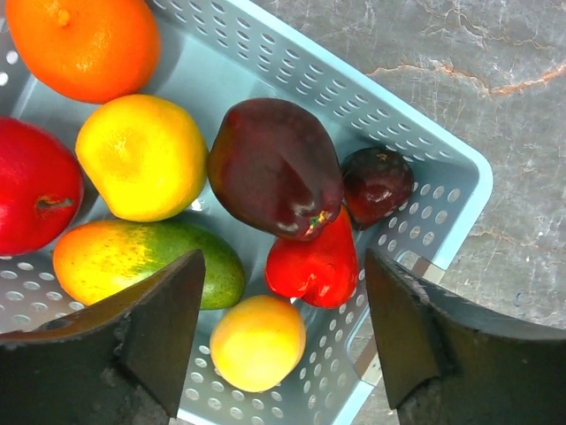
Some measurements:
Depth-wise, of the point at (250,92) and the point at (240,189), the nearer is the point at (240,189).
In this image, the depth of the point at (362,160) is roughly 0.232 metres.
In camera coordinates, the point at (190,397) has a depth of 0.204 metres.
